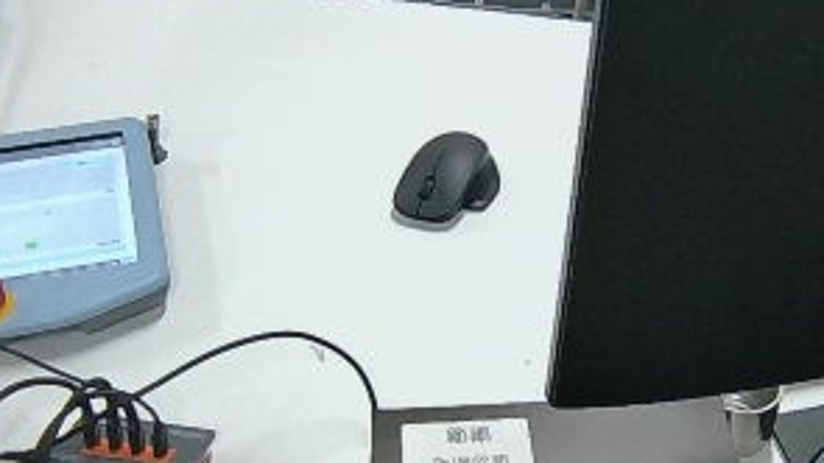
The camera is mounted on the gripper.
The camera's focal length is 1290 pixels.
Q: Estimate the mouse's real width, not how big it looks in the image. In cm, please. Roughly is fine.
A: About 9 cm
Q: How far is the mouse from me, looking through this camera? In cm, please. Roughly is fine.
A: About 105 cm
